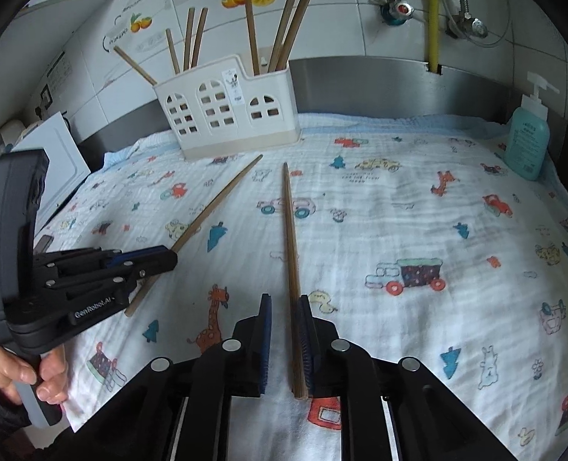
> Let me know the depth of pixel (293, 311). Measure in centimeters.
13.7
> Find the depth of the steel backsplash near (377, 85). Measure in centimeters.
31.6
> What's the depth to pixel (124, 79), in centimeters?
37.5
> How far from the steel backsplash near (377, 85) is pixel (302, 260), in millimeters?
341
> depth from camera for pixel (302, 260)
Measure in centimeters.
16.4
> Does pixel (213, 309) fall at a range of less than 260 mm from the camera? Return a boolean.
True
